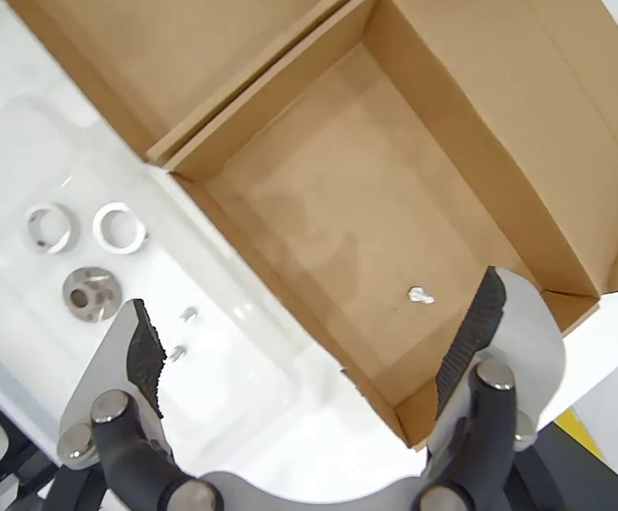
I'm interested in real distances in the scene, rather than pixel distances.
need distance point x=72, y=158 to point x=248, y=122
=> 17.8 centimetres
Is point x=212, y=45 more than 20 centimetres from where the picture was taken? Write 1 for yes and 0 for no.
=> 1
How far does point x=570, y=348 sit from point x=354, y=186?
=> 29.6 centimetres
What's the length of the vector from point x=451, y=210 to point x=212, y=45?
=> 27.2 centimetres
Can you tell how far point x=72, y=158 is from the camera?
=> 32.9 centimetres
